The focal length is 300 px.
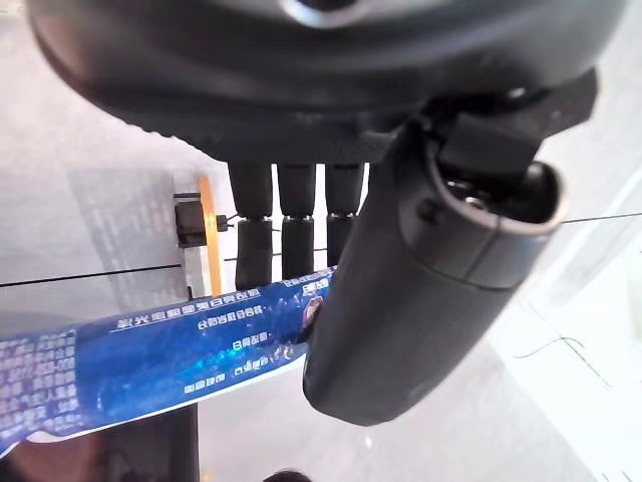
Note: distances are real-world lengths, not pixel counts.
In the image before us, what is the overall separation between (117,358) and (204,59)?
0.318 ft

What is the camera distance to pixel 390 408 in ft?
0.264

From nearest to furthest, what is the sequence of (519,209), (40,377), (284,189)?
(519,209) < (40,377) < (284,189)

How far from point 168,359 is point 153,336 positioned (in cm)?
1.0

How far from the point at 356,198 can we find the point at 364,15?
0.379 feet

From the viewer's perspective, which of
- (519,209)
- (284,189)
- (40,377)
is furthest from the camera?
(284,189)

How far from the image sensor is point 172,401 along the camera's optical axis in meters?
0.104

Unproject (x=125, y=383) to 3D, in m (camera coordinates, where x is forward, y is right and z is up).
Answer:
(0.098, -0.063, -0.042)

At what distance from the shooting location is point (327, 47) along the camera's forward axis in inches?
1.68

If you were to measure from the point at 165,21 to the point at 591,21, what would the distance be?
0.057 m

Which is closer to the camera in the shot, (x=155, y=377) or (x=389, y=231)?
(x=389, y=231)

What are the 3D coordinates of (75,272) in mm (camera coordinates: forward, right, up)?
(505, -408, -32)

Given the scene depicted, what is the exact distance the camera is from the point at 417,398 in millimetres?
77

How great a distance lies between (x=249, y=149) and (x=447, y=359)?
0.219ft

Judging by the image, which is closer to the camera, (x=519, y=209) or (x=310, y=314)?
(x=519, y=209)

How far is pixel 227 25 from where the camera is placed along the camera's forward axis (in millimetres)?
40

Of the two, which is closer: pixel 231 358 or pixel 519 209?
pixel 519 209

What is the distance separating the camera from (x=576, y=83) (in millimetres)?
48

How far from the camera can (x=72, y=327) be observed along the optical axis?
105 mm

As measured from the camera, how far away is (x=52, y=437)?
9.2 cm

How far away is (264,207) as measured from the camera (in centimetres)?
14.6

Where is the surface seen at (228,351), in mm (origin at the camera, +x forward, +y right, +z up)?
(110, -34, -36)

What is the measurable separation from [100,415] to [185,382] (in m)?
0.025
